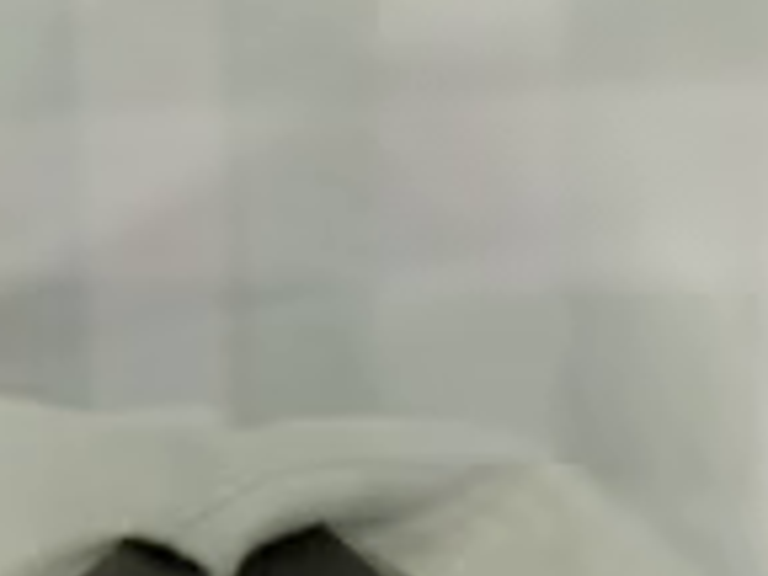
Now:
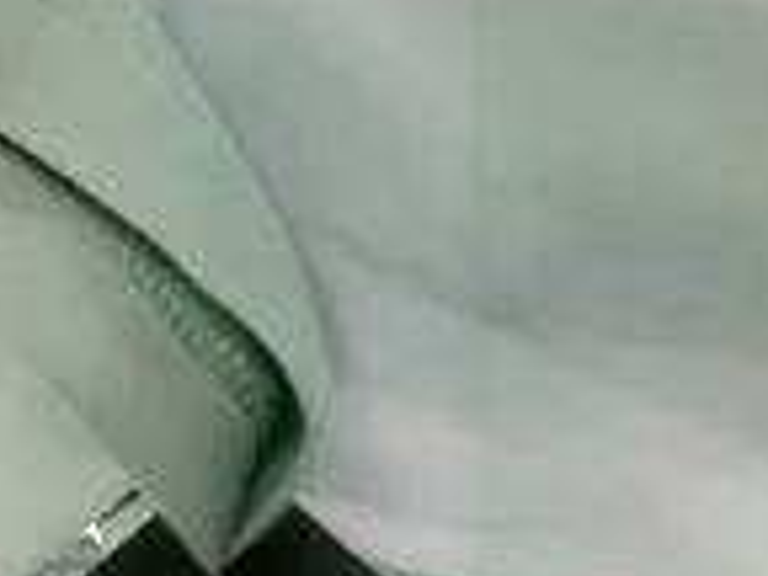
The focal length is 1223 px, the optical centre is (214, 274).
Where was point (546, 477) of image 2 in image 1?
out of view
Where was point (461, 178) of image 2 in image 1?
out of view
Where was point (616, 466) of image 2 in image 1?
out of view
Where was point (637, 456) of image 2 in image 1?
out of view
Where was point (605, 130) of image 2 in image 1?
out of view
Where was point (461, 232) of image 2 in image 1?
out of view
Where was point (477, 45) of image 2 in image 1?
out of view
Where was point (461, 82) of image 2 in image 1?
out of view
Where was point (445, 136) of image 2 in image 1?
out of view
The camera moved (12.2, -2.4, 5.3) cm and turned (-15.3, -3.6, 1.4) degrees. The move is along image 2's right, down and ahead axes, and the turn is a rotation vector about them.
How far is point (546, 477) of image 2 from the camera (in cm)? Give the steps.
Match in image 1: out of view, so can't triangulate
Depth ~ 16.1 cm
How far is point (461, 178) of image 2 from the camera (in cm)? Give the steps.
Match in image 1: out of view, so can't triangulate
Depth ~ 15.3 cm
